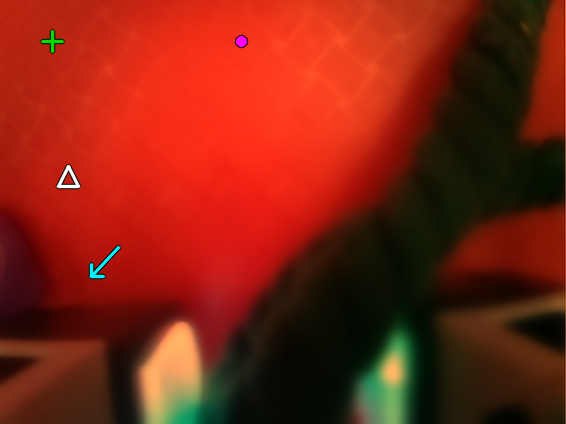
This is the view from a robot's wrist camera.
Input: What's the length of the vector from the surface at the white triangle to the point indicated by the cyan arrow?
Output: 2.5 cm
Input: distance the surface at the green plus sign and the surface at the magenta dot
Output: 4.4 cm
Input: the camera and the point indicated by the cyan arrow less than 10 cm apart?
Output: Yes.
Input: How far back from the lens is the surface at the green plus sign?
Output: Somewhere near 6.1 cm.
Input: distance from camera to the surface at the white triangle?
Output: About 6.7 cm.
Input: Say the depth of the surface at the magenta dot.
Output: Roughly 6.1 cm from the viewpoint.
